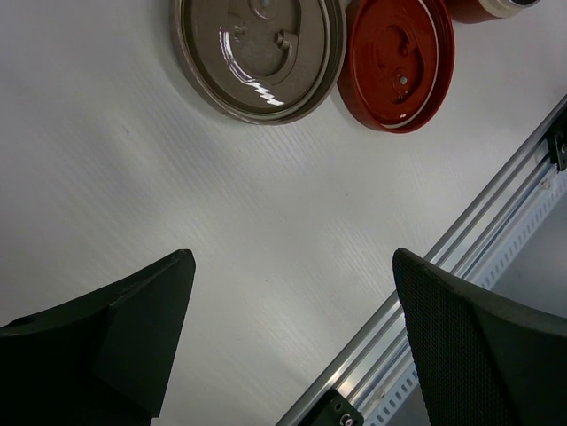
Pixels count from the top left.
Should you shift left or right to be lined up with the grey lid at (262, 59)? Answer: left
Should you shift left or right to be lined up with the red lid at (396, 74)? Answer: right
How far ahead of the fingertips, along the approach axis, is the red lid at (396, 74)? Measure in mm. Number only. Answer: 191
